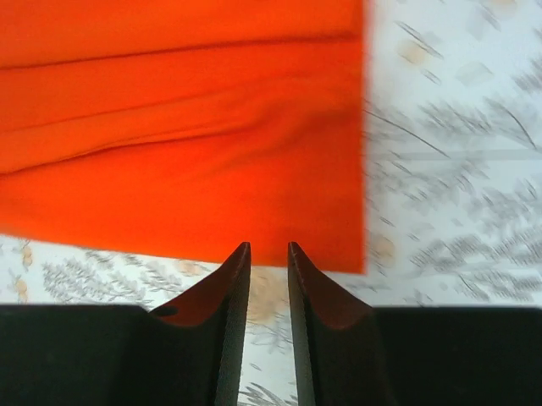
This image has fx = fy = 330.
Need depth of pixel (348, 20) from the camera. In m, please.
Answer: About 0.154 m.
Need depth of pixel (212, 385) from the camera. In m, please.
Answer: About 0.067 m.
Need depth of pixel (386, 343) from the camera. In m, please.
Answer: About 0.034 m.
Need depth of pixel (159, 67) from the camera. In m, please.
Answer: About 0.187 m.
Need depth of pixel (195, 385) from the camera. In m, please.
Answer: About 0.061 m.
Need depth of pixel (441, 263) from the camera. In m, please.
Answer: About 0.168 m.
